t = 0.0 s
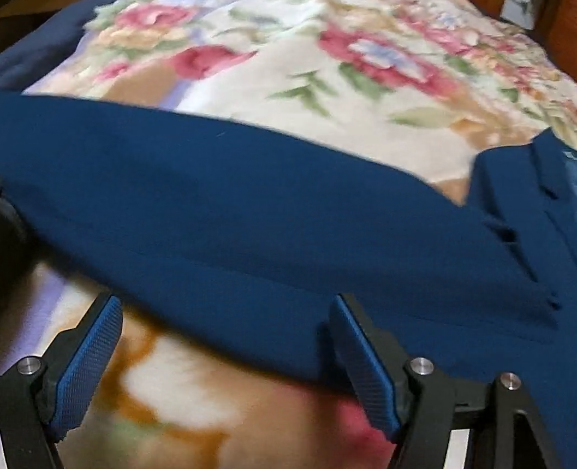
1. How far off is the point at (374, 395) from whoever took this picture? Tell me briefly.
About 7.7 centimeters.
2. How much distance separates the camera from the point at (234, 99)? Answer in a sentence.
I'd estimate 22.4 centimeters.
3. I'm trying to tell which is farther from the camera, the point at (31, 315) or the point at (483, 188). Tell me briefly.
The point at (483, 188), by depth.
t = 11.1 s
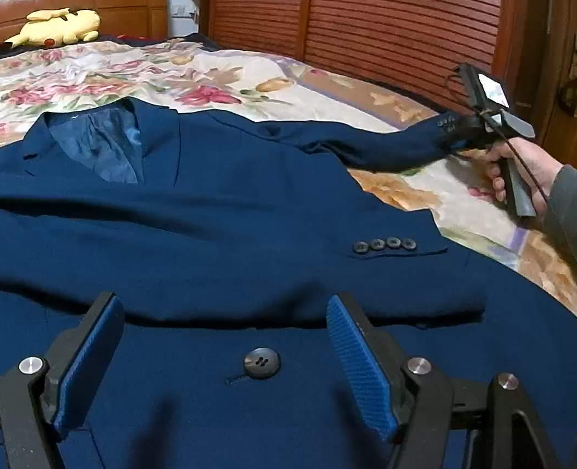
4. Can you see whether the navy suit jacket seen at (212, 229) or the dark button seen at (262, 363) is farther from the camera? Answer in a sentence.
I'd go with the navy suit jacket.
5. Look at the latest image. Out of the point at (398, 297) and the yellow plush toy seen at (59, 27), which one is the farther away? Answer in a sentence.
The yellow plush toy seen at (59, 27) is further away.
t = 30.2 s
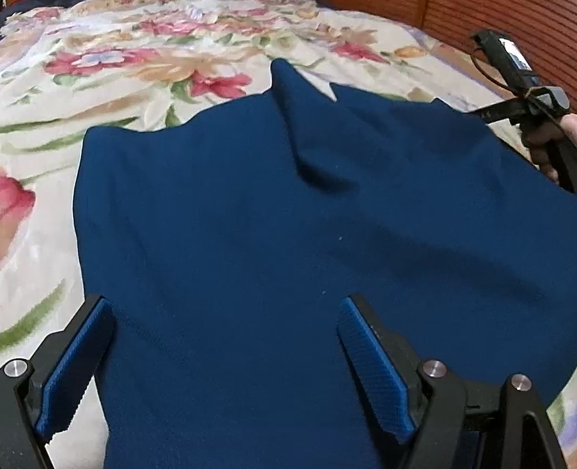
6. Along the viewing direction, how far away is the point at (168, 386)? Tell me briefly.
10.6 centimeters.
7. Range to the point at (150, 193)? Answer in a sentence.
The point at (150, 193) sits about 18.6 centimeters away.
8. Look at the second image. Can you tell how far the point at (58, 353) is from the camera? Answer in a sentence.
I'd say 6.8 centimeters.
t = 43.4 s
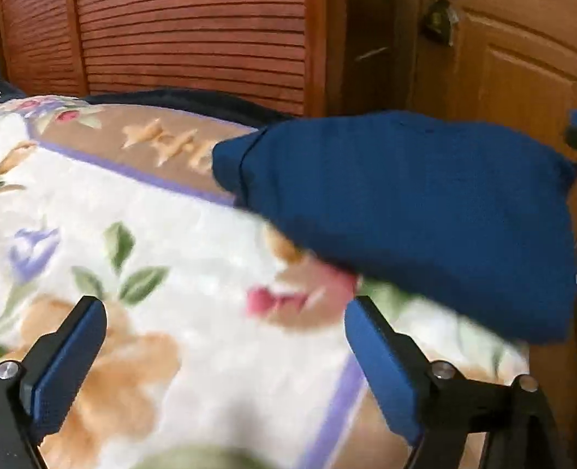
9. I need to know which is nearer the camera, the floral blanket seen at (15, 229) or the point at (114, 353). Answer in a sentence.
It looks like the point at (114, 353) is nearer.
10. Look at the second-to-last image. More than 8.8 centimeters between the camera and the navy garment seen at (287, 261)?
yes
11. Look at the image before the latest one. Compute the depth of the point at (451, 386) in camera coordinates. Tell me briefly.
7.0 centimeters, roughly.
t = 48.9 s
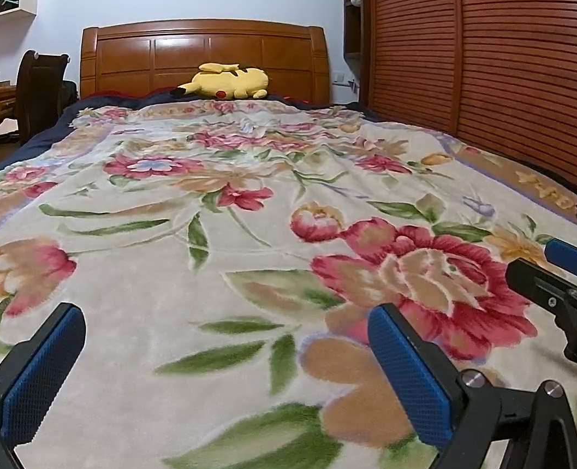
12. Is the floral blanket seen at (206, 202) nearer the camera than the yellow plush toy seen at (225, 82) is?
yes
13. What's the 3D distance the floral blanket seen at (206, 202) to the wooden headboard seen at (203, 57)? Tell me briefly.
~145.3 centimeters
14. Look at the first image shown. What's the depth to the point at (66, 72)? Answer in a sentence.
The camera is 22.6 centimeters from the point at (66, 72).
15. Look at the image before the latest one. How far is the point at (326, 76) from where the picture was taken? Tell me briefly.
49.7 centimeters from the camera.
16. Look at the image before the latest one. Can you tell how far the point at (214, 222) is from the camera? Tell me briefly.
Close to 33.5 centimeters.
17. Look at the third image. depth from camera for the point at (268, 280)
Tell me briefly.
Estimated at 15.4 centimeters.
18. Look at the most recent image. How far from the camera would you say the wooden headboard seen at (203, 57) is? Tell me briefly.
About 158.1 centimeters from the camera.
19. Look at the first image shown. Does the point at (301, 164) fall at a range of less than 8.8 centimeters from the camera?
no
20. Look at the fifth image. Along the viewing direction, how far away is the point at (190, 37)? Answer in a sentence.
It's 153.6 centimeters away.
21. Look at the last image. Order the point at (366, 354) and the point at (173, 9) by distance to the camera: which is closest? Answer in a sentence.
The point at (366, 354) is closer to the camera.
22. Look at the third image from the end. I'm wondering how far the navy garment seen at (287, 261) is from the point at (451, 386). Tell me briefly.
Straight line: 10.5 centimeters.
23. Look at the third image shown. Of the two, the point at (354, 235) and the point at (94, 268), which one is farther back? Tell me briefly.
Farther: the point at (354, 235)
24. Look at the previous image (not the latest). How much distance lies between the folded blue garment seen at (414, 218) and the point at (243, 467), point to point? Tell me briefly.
approx 20.2 centimeters
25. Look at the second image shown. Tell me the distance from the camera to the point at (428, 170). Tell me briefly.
46.1 centimeters from the camera.
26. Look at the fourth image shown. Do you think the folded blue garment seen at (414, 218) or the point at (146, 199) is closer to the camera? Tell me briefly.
Should be the folded blue garment seen at (414, 218).
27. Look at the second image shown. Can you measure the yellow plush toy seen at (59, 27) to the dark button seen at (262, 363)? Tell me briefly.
Approximately 155.6 centimeters.
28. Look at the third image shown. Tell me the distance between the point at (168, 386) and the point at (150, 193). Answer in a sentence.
That's roughly 11.9 centimeters.
